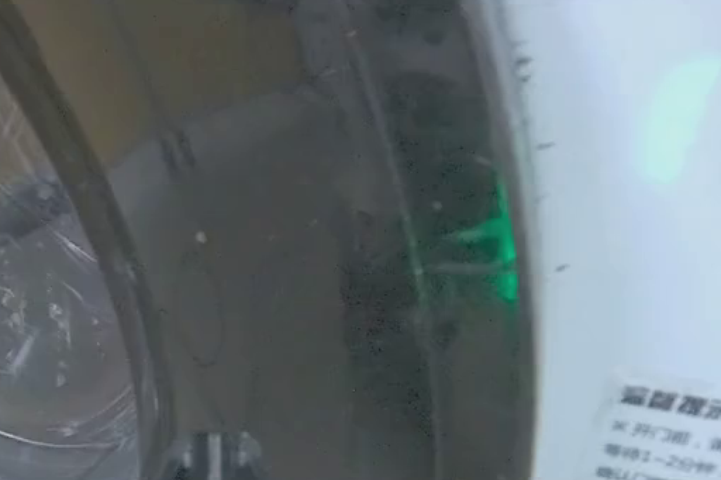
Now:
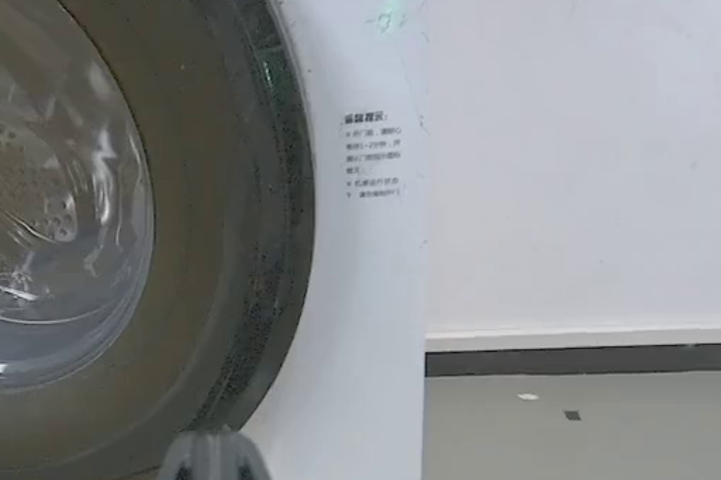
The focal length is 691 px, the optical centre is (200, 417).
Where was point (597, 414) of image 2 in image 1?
out of view
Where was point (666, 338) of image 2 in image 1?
out of view
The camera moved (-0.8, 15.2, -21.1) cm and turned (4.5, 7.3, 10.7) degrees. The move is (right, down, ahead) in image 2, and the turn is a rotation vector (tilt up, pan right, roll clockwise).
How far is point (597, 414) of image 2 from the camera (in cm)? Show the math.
Match in image 1: out of view, so can't triangulate
Estimated depth ≈ 90.4 cm
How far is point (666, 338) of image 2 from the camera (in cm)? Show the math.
Match in image 1: out of view, so can't triangulate
Estimated depth ≈ 90.3 cm
